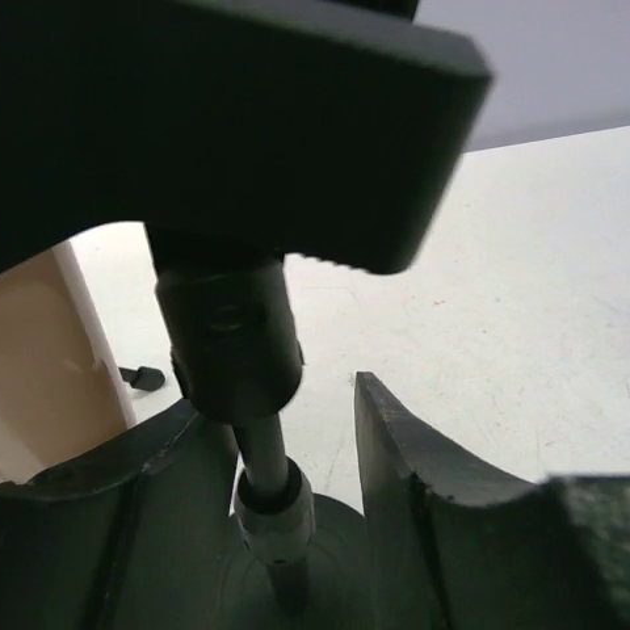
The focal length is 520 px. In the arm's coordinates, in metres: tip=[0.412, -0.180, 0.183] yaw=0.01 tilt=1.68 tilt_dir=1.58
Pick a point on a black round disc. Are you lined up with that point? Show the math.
Black round disc: at (337, 604)
Going straight down, the gripper lands at: (301, 572)
Gap right in the image: about 0.018 m
Gap up in the image: about -0.013 m
Image right, in the arm's axes = (cos(yaw), sin(yaw)) = (cos(0.01), sin(0.01)) = (1.000, 0.010)
Image up, in the arm's axes = (-sin(yaw), cos(yaw)) = (-0.010, 1.000)
Move = gap right * image right + gap up * image up = 0.018 * (1.000, 0.010) + (-0.013) * (-0.010, 1.000) = (0.018, -0.013) m
Goal = tip + move = (0.412, -0.180) + (0.018, -0.013) = (0.430, -0.193) m
Length of the move = sqrt(0.018^2 + (-0.013)^2) = 0.022 m
Lined up (within 0.02 m)? 0.022 >= 0.02, so no
